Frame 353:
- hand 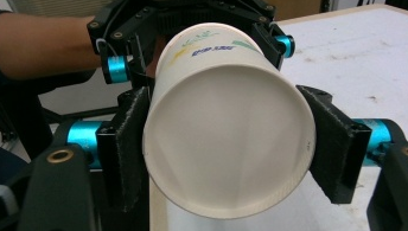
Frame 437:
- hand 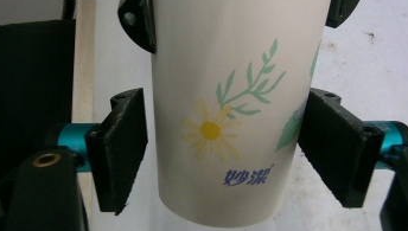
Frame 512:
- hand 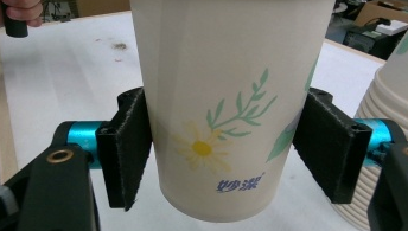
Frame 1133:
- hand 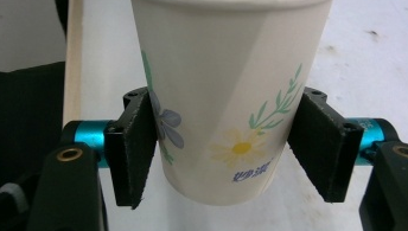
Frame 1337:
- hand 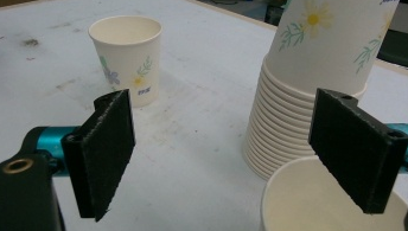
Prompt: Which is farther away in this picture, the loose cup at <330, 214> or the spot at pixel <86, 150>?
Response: the loose cup at <330, 214>

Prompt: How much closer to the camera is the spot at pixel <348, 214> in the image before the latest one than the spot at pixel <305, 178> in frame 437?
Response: 0.027 m

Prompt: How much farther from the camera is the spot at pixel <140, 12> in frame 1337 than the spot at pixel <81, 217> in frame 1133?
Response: 0.469 m

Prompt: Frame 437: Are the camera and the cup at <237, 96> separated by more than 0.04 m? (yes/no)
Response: yes

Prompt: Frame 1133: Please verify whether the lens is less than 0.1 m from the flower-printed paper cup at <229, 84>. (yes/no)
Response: yes

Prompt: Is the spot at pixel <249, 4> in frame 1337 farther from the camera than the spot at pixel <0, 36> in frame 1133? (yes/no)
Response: yes

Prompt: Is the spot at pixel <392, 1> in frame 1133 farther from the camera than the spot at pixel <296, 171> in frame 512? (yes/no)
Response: yes

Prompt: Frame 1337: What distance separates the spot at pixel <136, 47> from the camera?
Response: about 0.244 m

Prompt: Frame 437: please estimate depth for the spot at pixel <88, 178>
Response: about 0.165 m

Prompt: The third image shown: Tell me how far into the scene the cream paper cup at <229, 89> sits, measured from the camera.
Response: about 0.066 m

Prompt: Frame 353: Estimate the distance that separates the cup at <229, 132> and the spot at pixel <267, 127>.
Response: about 0.012 m

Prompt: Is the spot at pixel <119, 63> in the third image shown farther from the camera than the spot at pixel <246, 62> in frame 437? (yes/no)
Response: yes

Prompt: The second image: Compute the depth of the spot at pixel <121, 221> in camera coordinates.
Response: about 0.161 m

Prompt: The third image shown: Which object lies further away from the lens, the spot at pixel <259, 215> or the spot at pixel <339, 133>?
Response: the spot at pixel <259, 215>

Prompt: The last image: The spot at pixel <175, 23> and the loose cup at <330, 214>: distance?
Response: about 0.425 m

